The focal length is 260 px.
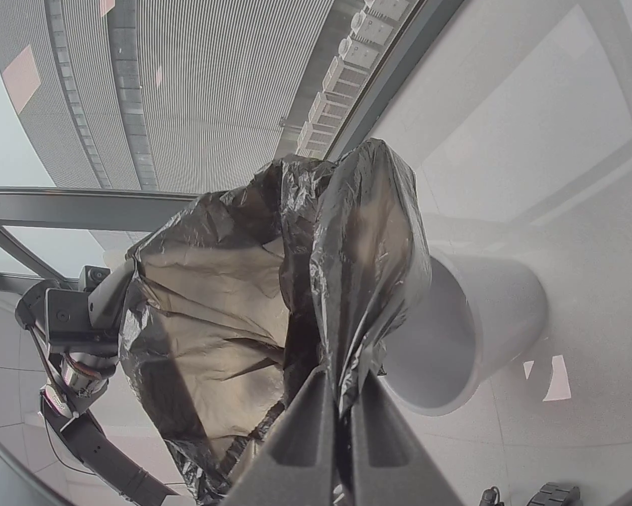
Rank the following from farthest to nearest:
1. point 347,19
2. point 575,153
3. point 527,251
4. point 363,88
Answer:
1. point 363,88
2. point 347,19
3. point 527,251
4. point 575,153

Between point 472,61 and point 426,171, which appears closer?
point 472,61

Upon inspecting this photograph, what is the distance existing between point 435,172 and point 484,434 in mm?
587

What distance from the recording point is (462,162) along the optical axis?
470mm

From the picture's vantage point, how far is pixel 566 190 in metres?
0.28

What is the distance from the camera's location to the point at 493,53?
353 mm

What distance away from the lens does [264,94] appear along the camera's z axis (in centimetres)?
70.8

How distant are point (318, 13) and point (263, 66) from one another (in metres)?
0.21

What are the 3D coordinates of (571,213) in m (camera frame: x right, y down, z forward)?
(0.381, -0.052, 0.276)

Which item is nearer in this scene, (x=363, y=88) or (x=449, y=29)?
(x=449, y=29)

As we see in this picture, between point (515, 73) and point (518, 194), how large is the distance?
23.1 centimetres

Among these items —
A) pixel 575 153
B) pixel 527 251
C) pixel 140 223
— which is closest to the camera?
pixel 575 153

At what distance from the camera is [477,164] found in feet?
1.43

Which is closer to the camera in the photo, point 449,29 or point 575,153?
point 575,153

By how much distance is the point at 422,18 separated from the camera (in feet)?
1.47

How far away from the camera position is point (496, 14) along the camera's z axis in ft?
1.05

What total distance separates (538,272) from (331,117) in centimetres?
72.8

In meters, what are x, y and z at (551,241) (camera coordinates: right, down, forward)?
(0.368, -0.012, 0.312)

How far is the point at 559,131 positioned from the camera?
27.5 cm

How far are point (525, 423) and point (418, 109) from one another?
73.0 cm

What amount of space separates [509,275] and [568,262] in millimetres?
112

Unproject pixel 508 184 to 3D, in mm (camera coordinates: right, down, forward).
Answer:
(341, -118, 378)

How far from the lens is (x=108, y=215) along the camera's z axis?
40.02 inches
